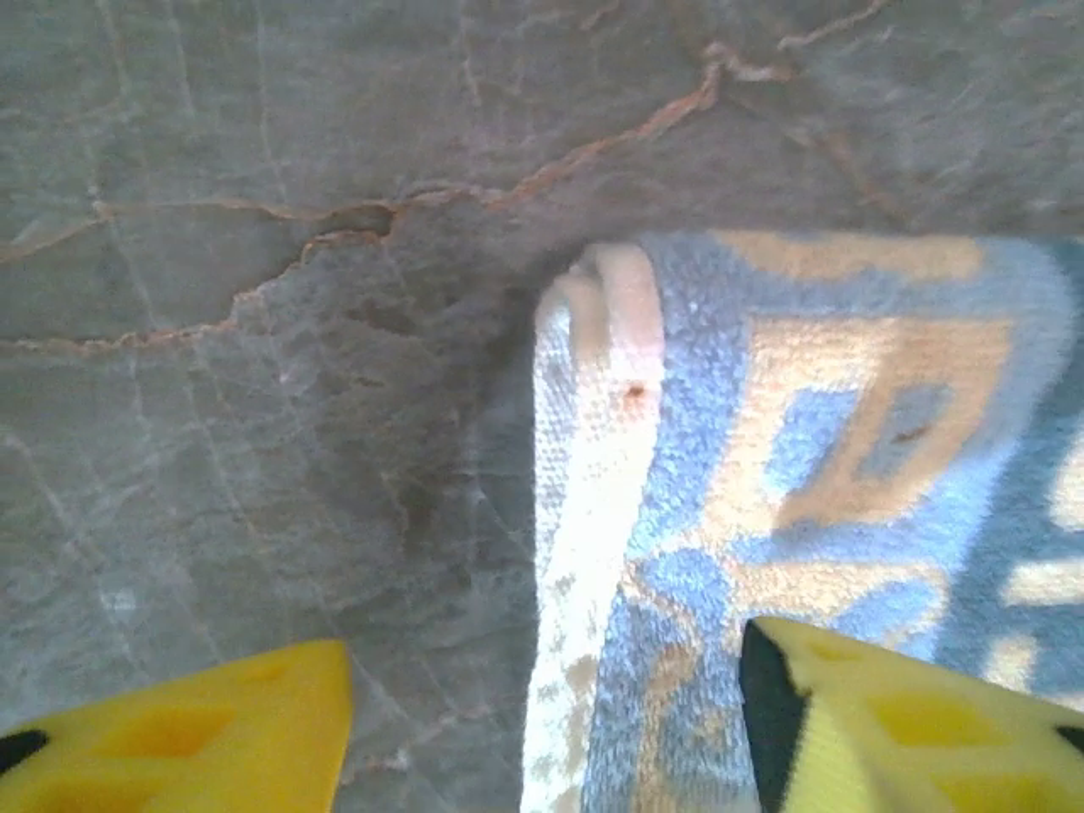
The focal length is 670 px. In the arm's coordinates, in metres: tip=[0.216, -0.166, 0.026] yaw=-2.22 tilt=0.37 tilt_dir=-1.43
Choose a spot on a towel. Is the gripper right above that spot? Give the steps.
Towel: at (822, 431)
Where the gripper would land: (516, 601)
Offset right in the image ≈ 0.043 m
Offset up in the image ≈ 0.029 m
Image right, in the arm's axes = (cos(yaw), sin(yaw)) = (cos(-2.22), sin(-2.22)) = (-0.605, -0.797)
Image up, in the arm's axes = (-sin(yaw), cos(yaw)) = (0.797, -0.605)
Move = offset right · image right + offset up · image up = 0.043 · (-0.605, -0.797) + 0.029 · (0.797, -0.605) = (-0.003, -0.052) m
New position = tip + move = (0.216, -0.166) + (-0.003, -0.052) = (0.213, -0.218) m
Distance to move = √((-0.003)² + (-0.052)²) = 0.052 m
Lined up (within 0.02 m)? 0.052 ≥ 0.02, so no
